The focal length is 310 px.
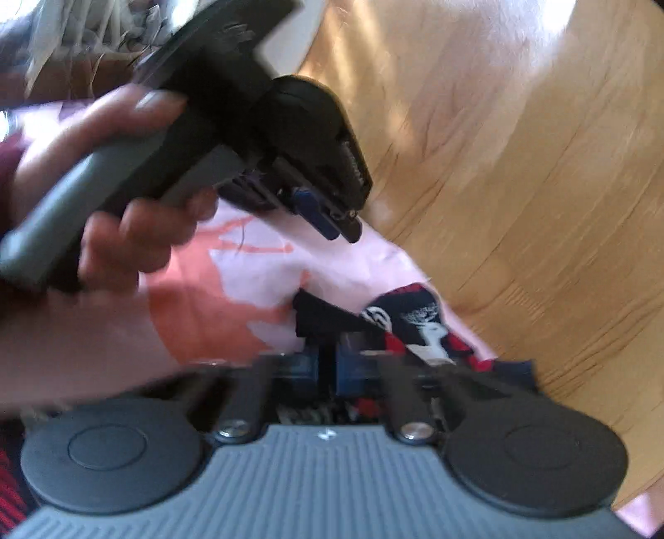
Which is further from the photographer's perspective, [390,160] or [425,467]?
[390,160]

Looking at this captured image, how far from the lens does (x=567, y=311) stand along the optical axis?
0.188 m

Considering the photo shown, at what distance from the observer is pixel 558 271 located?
19.0cm

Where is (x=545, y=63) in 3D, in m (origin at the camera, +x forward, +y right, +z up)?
(0.155, 0.170, 0.175)

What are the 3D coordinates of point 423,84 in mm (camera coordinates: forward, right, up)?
(237, 83, 184)

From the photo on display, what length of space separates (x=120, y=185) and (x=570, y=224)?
277 mm

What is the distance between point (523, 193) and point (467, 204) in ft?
0.168

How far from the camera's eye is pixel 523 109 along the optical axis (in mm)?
182

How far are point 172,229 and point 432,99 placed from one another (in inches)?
9.55

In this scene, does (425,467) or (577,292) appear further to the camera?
(577,292)

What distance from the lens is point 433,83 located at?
0.230 m

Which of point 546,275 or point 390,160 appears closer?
point 546,275

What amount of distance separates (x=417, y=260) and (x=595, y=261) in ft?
0.530

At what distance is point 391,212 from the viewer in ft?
0.950

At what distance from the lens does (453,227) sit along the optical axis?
24.9 centimetres

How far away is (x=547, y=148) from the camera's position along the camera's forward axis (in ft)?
0.581

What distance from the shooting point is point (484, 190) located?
0.731 feet

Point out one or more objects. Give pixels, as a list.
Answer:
- red-and-navy sock (419, 328)
